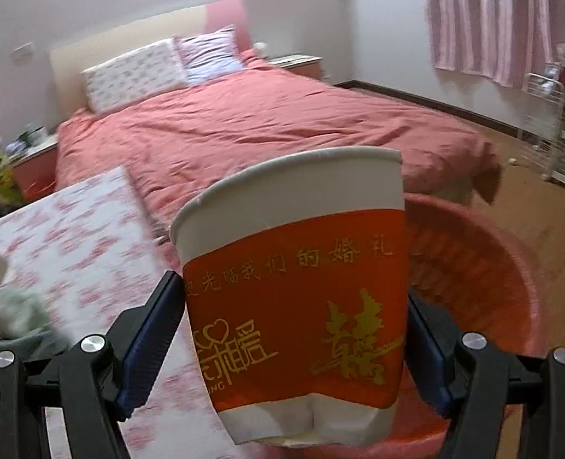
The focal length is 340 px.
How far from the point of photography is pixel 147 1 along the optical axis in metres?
1.877

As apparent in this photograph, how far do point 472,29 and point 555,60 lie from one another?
699 millimetres

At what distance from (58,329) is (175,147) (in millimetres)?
1111

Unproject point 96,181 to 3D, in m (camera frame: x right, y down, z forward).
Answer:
(-0.307, -0.072, 0.494)

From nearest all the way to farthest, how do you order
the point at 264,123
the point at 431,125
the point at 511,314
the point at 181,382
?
1. the point at 181,382
2. the point at 511,314
3. the point at 431,125
4. the point at 264,123

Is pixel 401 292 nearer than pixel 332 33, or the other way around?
pixel 401 292

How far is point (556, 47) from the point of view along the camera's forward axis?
126.4cm

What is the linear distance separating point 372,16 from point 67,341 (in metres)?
3.190

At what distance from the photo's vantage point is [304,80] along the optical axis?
177.8cm

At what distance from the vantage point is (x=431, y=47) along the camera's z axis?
212.4cm

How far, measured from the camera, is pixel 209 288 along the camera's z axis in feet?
0.333

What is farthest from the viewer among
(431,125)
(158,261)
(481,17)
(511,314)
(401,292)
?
(481,17)

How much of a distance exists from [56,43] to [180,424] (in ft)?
8.370

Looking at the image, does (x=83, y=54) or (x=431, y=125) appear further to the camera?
(x=83, y=54)

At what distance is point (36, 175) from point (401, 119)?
215.2cm

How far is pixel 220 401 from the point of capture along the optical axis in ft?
0.321

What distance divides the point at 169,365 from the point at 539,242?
60.58 inches

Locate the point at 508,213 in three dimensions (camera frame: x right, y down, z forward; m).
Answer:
(1.085, -0.046, 1.355)

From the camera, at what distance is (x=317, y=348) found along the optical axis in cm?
8.8

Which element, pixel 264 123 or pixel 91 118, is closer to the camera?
pixel 264 123

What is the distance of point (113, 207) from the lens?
0.415 m

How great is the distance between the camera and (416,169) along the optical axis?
0.894 meters

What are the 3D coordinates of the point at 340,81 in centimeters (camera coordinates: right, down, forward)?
(57.4, -143.8, 304.3)
